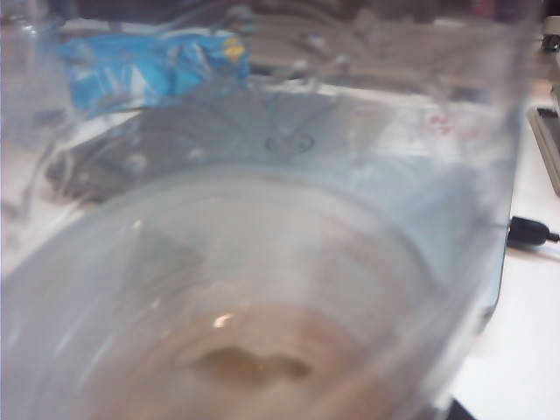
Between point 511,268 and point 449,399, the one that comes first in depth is point 449,399.
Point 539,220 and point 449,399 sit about 6 inches from each other.
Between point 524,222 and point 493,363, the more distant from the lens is point 524,222.
